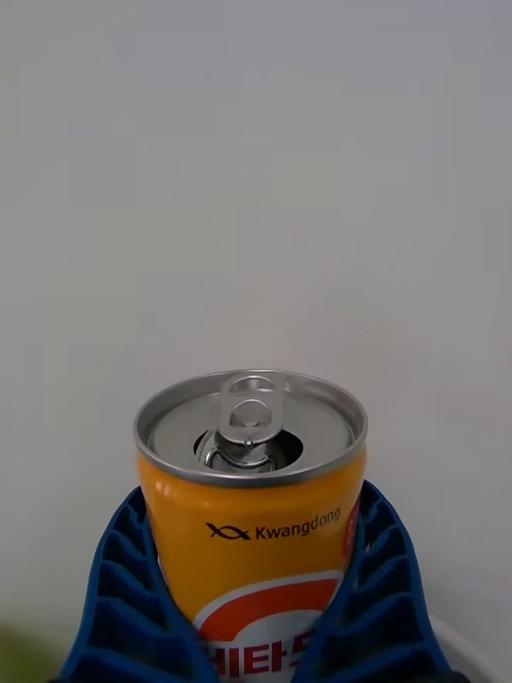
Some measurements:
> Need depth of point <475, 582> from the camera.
0.222 m
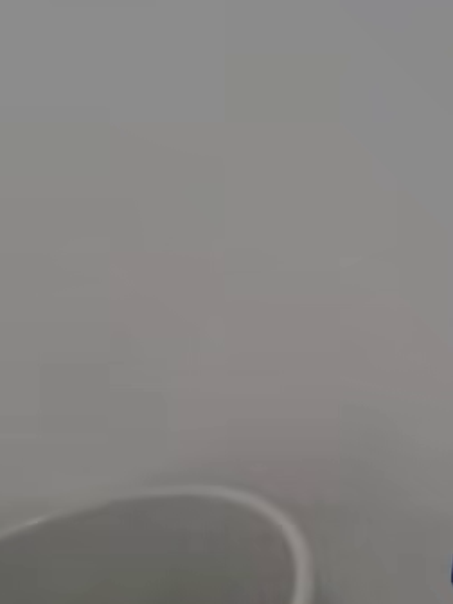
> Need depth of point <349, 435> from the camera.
0.323 m
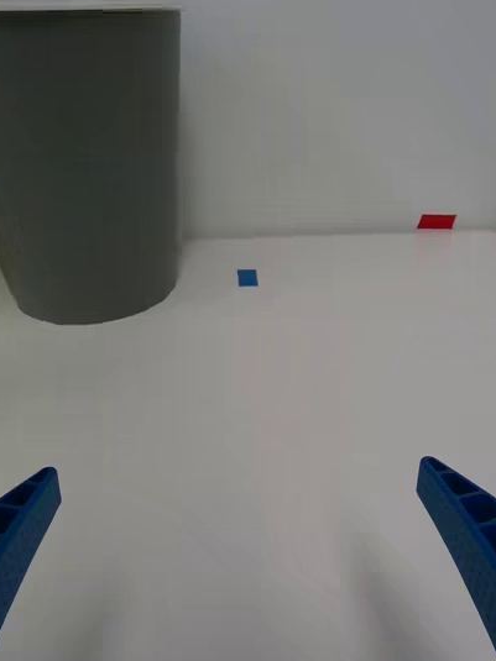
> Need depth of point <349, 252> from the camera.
0.545 m
